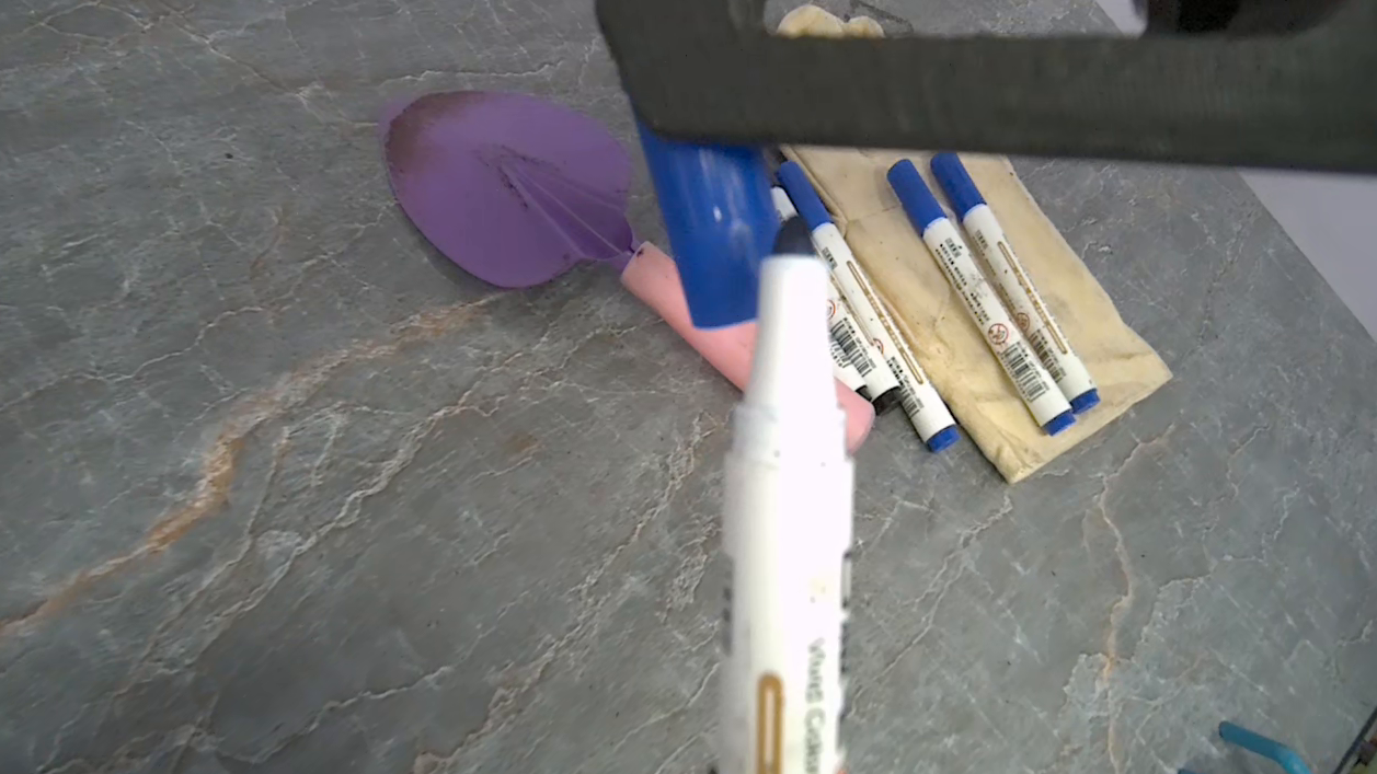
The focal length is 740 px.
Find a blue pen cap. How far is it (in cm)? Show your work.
Pixel: (706, 177)
Edges: (666, 228), (769, 199)
Size in the image = sqrt((769 - 666)**2 + (228 - 199)**2) = 107 px
Actual size ~ 1.2 cm
Depth = focal length * actual size / size in the image = 740 * 1.2 / 107 = 8.3 cm
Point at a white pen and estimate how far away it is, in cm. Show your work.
Pixel: (785, 470)
Edges: (726, 651), (839, 654)
Size in the image = sqrt((839 - 726)**2 + (654 - 651)**2) = 113 px
Actual size ~ 1.1 cm
Depth = focal length * actual size / size in the image = 740 * 1.1 / 113 = 7.2 cm
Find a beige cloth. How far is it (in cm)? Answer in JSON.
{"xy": [1129, 369], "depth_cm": 35.6}
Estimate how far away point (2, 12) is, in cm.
24.3
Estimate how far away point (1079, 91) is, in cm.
6.4
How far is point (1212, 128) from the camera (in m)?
0.061
